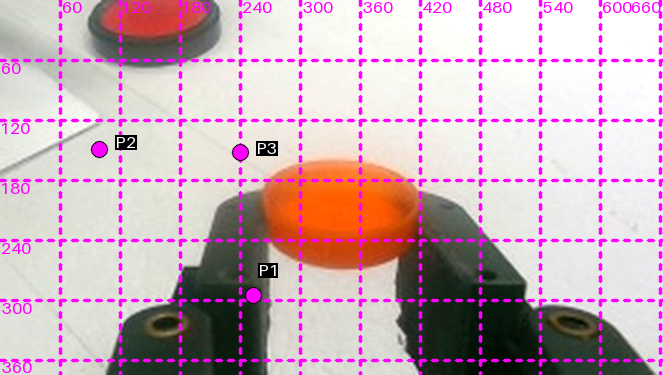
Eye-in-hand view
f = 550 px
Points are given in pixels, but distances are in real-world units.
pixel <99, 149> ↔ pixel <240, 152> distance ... 6 centimeters
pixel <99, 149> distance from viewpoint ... 22 centimeters
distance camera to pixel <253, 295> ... 7 centimeters
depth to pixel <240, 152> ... 22 centimeters
